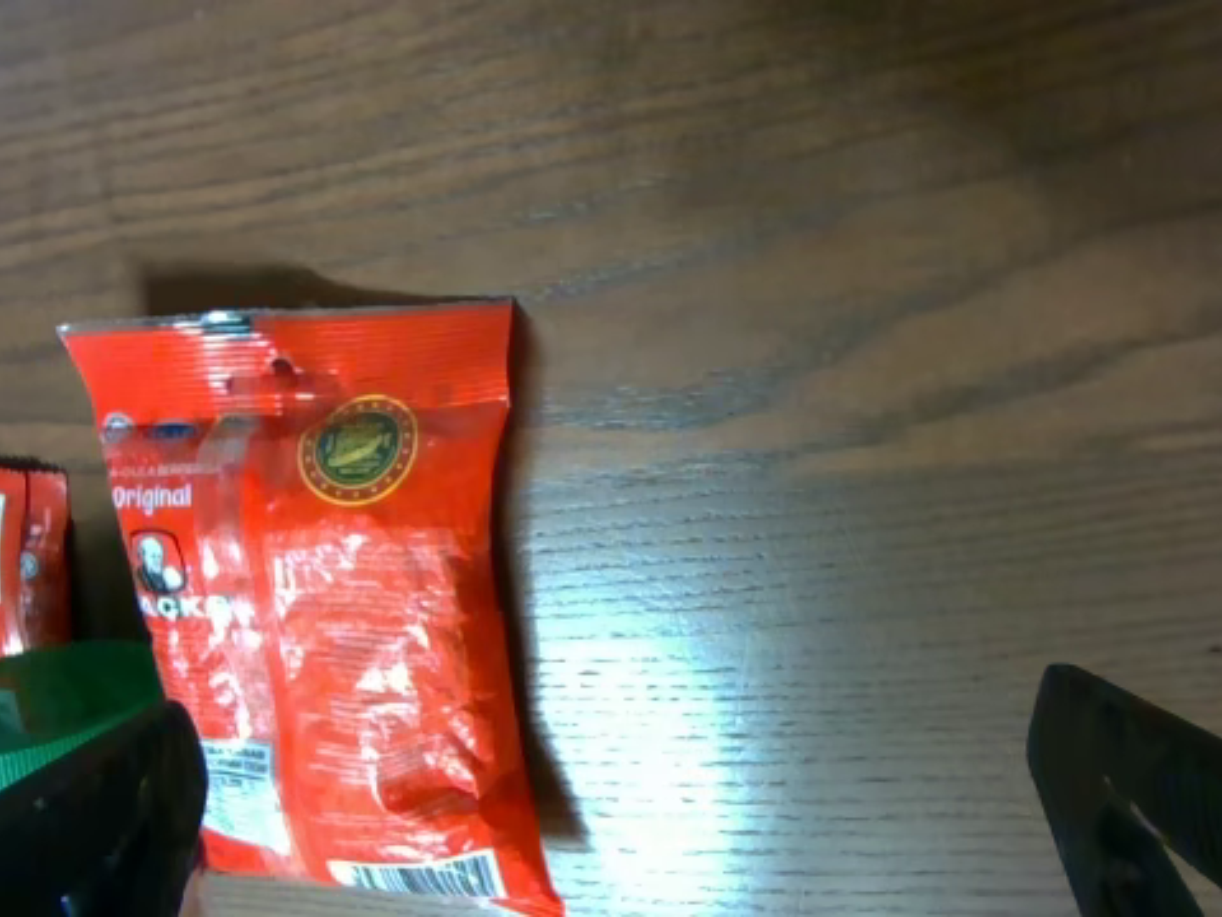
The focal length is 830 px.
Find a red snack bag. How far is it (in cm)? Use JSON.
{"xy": [16, 495], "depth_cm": 24.1}
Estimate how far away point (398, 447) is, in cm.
19.0
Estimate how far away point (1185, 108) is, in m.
0.16
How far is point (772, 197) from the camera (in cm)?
18.2
